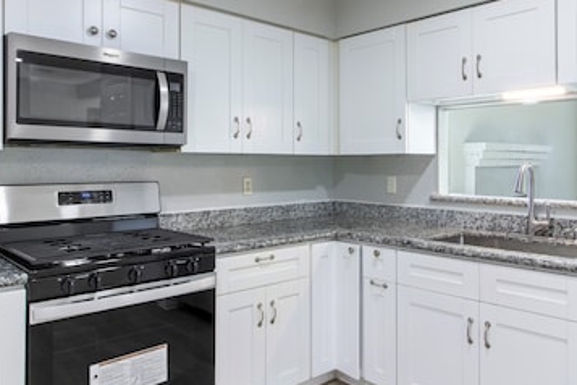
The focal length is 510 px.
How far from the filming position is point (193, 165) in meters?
3.06

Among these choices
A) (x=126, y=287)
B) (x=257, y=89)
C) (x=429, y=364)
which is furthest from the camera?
(x=257, y=89)

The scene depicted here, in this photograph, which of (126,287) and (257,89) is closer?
(126,287)

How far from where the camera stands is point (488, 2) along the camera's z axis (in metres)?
2.53

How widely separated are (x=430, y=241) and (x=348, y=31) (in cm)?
162

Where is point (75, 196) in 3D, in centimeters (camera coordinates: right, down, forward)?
(-101, 1, 252)

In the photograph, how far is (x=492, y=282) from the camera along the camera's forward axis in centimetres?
222

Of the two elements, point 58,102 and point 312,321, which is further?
point 312,321

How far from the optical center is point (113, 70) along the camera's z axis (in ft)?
7.69

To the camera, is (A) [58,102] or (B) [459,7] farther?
(B) [459,7]

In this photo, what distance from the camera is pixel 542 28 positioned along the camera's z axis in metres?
2.32

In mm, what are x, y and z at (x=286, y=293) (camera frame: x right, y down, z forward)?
(0, 528, 2746)

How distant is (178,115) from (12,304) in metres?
1.11

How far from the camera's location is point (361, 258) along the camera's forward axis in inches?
112

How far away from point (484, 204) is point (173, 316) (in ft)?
5.88

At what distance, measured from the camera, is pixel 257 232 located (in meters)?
2.92

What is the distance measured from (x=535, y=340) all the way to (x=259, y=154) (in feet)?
6.27

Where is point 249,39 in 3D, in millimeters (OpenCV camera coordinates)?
(-225, -912, 2962)

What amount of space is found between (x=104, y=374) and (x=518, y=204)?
2.16 m

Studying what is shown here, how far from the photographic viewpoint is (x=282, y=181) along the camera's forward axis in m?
3.52

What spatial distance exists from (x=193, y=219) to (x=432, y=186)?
148 cm

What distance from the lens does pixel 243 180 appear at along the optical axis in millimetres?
3305

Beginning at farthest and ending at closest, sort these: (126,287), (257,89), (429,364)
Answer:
1. (257,89)
2. (429,364)
3. (126,287)
